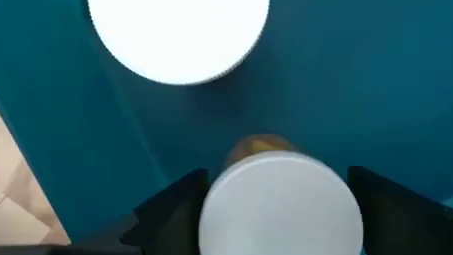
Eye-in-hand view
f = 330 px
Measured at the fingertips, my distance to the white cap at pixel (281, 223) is 2.3 cm.
